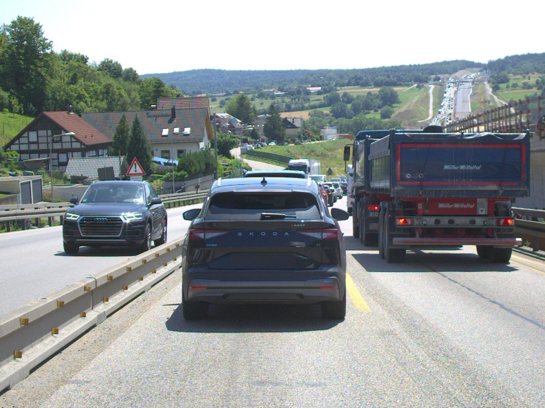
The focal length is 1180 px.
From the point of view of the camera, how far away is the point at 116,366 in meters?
9.98

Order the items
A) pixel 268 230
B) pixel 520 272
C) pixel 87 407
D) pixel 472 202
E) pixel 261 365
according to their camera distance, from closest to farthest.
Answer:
pixel 87 407, pixel 261 365, pixel 268 230, pixel 520 272, pixel 472 202

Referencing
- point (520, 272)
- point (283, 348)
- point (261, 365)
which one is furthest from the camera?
point (520, 272)

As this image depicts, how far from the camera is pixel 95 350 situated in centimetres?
1082

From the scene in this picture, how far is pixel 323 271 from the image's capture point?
12.1 meters

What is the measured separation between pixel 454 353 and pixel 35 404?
4123 mm

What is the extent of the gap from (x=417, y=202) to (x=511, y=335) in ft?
34.3

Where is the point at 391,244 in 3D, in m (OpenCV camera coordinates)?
(2.42, 0.82, 23.85)

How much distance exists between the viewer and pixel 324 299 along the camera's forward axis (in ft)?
39.6

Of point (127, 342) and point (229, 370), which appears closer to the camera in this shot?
point (229, 370)

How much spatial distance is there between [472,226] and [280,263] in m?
10.0

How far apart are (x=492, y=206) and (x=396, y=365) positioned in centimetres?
1197

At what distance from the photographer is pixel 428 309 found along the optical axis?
14.3m

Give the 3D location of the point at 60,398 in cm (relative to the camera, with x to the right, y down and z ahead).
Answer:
(-151, 139, 845)

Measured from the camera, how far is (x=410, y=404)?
8.15 metres

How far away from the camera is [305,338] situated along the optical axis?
1166cm

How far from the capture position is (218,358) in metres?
10.4

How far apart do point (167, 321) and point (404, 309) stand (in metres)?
3.01

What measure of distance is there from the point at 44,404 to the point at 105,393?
0.49 meters

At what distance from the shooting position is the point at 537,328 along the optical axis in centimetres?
1243

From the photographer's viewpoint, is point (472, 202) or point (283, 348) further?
point (472, 202)

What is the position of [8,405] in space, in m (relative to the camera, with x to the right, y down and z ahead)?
(-1.82, 1.38, 8.12)

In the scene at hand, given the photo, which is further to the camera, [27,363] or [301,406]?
[27,363]
